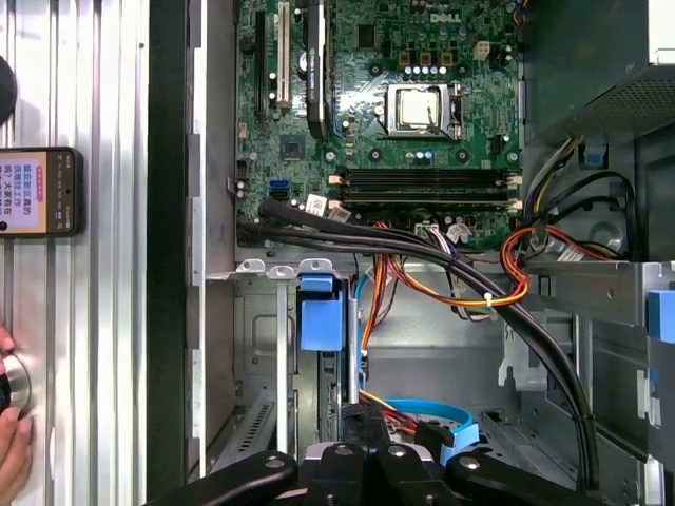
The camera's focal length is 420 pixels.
Query: Camera distance of pixel column 219, row 237?
Result: roughly 0.325 meters
Query: depth of the phone @ column 37, row 190
Result: roughly 0.365 meters
Query: Measure the straight-line distance from the phone @ column 37, row 190 to pixel column 461, row 455.
Result: roughly 0.409 meters
Query: What distance separates pixel column 56, row 113 from the camera?
Result: roughly 0.379 meters
Query: Depth estimate for pixel column 240, row 267, please.
Result: roughly 0.218 meters
Query: how about pixel column 1, row 279, is it farther than 0.82 meters from the camera
True or false?
Result: false
Query: depth check: pixel column 461, row 455 beyond pixel column 512, row 33? True or false?
Result: false
Query: For this image, is pixel column 533, row 414 less than 0.73 meters away from the camera? True or false?
Result: true
